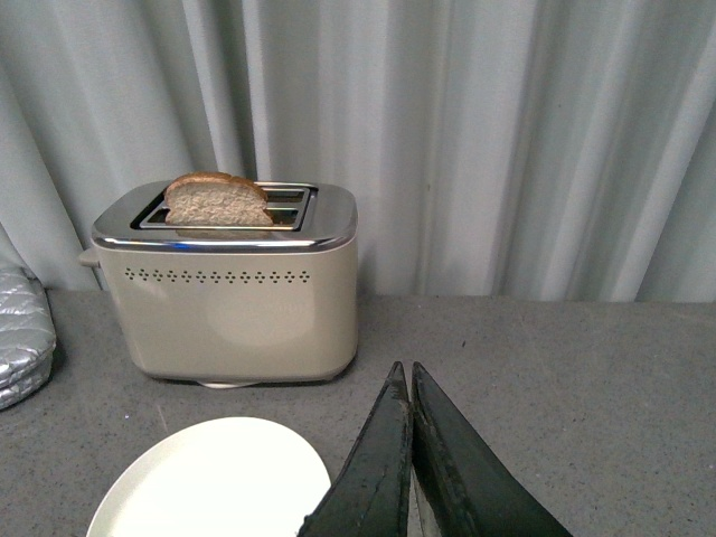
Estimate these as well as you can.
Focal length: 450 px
**Question:** From where the camera is, is the surface at (140,99) the more distant one compared to the surface at (577,282)? True or false?
**Answer:** False.

**Question:** What's the 3D distance the surface at (140,99) to the surface at (1,206), in centimeters? Digits only.
**Answer:** 24.7

**Question:** Calculate the distance from the surface at (115,68) to the surface at (577,282). Report lengths in centimeters. Digits only.
**Answer:** 67.5

